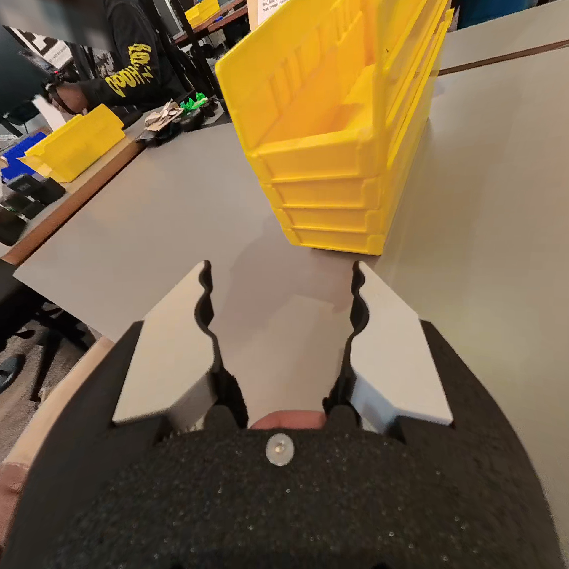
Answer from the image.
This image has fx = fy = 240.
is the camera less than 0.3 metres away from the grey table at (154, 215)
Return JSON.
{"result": false}
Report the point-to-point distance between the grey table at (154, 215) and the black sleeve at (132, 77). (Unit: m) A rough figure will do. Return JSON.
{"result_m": 0.94}
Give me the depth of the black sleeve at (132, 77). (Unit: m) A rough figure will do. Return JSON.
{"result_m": 0.99}
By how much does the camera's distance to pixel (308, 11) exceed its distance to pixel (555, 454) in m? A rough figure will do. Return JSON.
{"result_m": 0.07}
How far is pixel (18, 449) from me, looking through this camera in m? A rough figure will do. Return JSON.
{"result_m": 0.31}
